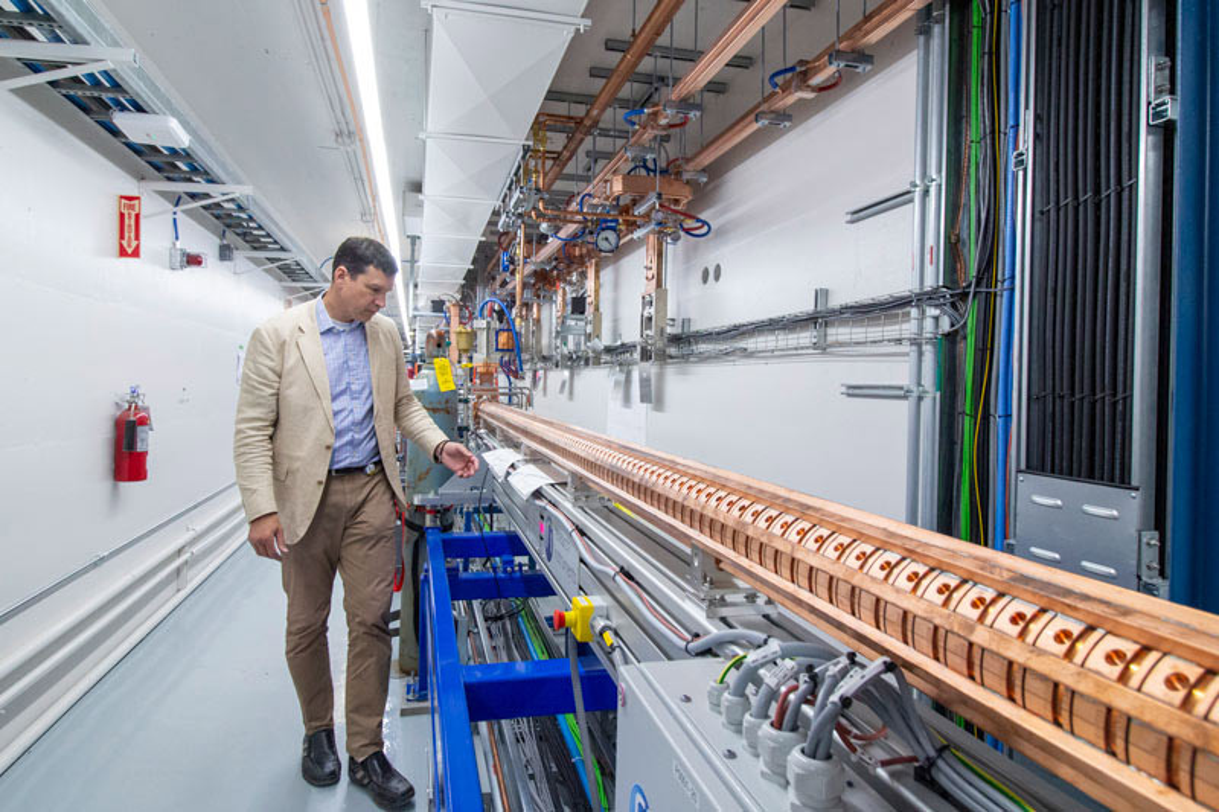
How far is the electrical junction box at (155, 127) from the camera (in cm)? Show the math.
Edges: (115, 125), (188, 134)
True span ≈ 28.2 cm
Span in pixels = √((188 − 115)² + (134 − 125)²) = 74 px
Focal length ≈ 630 px
Distance = focal length × true span / span in pixels = 630 × 28.2 / 74 = 240.1 cm
